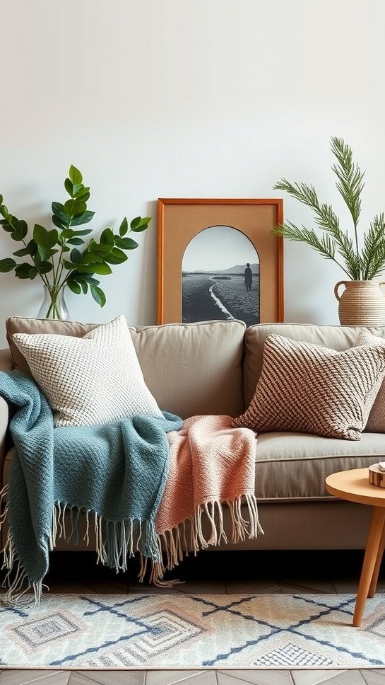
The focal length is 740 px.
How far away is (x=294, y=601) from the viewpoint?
218 cm

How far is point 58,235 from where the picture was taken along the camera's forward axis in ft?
11.9

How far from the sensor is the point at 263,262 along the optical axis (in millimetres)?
3814

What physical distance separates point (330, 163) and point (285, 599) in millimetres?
2394

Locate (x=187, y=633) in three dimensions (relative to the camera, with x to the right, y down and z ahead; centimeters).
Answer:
(-1, 77, 196)

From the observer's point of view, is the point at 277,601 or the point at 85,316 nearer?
the point at 277,601

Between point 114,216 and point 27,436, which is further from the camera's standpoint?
point 114,216

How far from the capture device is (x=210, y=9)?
3793 mm

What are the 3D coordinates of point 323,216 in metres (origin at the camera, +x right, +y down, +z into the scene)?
(0.64, -0.62, 3.60)

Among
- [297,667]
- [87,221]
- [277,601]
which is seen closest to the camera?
[297,667]

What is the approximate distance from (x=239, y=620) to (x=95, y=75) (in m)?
2.84

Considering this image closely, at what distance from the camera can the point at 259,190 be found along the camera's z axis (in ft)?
12.6

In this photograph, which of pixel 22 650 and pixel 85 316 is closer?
pixel 22 650

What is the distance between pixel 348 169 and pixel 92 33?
1.49 m

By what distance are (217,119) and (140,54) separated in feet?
1.69

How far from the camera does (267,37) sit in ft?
12.5

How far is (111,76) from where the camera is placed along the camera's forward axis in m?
3.80

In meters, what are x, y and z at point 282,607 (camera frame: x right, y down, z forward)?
(0.26, 0.76, 2.14)

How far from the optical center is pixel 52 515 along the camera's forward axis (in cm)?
219

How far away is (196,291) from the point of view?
3.80 metres

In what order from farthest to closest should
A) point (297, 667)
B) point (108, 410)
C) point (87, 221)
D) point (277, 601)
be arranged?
point (87, 221)
point (108, 410)
point (277, 601)
point (297, 667)

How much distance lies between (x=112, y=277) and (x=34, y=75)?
1.11 metres

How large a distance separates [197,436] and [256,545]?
39 cm
